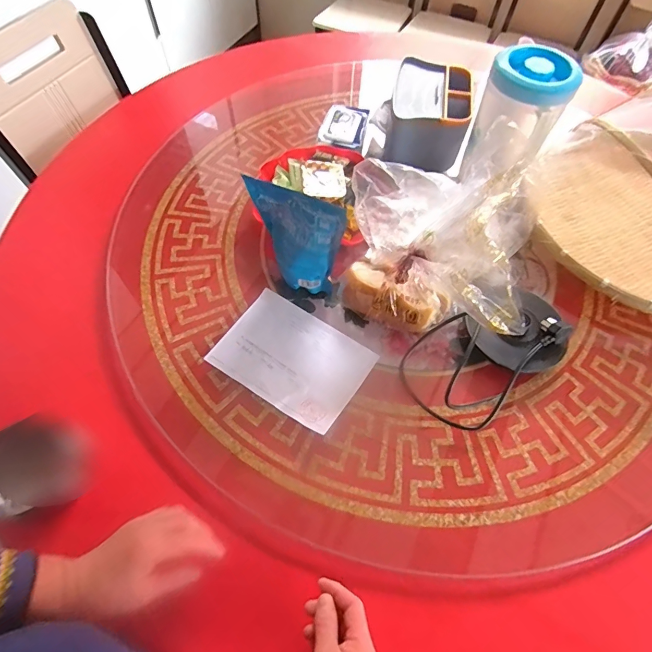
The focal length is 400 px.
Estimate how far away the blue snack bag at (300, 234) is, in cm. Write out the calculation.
Edges: (244, 184), (346, 216)
Physical span ≈ 15.4 cm
Span in the image = √((346 − 244)² + (216 − 184)²) = 107 px
Depth = focal length × physical span / span in the image = 400 × 15.4 / 107 = 57.6 cm
